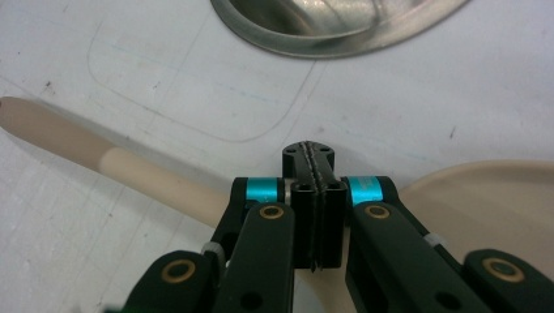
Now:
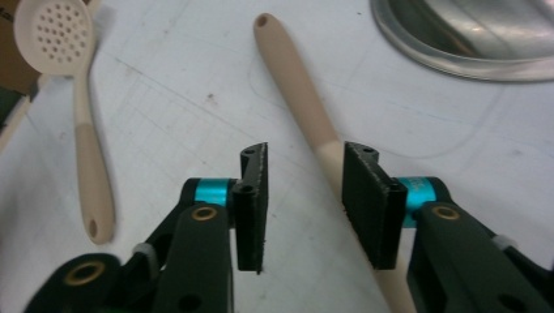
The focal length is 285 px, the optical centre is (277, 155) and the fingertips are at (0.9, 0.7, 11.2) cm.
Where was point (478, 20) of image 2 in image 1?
out of view
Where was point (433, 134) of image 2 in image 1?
[254, 116]
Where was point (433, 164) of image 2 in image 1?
[252, 147]
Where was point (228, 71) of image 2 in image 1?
[66, 54]
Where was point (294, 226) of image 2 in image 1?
[129, 224]
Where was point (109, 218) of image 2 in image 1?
out of view
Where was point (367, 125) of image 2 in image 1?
[198, 110]
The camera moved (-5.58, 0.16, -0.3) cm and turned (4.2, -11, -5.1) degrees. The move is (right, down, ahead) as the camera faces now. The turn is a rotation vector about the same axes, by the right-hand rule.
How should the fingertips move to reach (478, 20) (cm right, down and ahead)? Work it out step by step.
In image 1: out of view, so can't triangulate
Depth by eye ≈ 13.0 cm
Right of the camera ≈ 9.3 cm
Down from the camera ≈ -6.3 cm
Offset = (right, down, depth) - fingertips = (9.3, -6.3, 13.0) - (0.9, 0.7, 11.2) = (8.4, -7.0, 1.8) cm
Between the fingers? no
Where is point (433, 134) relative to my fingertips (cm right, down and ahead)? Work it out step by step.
In image 1: (254, 116)
Lens distortion: small
With the camera's turn undone = (254, 116) rotated by (-4.2, 11, 5.1) degrees = (311, 138)
Shift in x = 311 - 433 = -122 px
Pixels from centre = 311 - 277 = 34 px
Depth = (focal length · move right - pixels from centre · move ahead) / shift = (285 · (-5.58) - 34 · (-0.3)) / (-122) = (-1590.3 - (-10.2)) / (-122) = -1580.1 / (-122) = 13.0 cm
Right of the camera = (x - centre x) · depth / focal length = (433 - 277) · 13.0 / 285 = 7.1 cm
Down from the camera = (y - centre y) · depth / focal length = (134 - 155) · 13.0 / 285 = -1.0 cm
Offset = (right, down, depth) - fingertips = (7.1, -1.0, 13.0) - (0.9, 0.7, 11.2) = (6.2, -1.7, 1.8) cm
Between the fingers? no
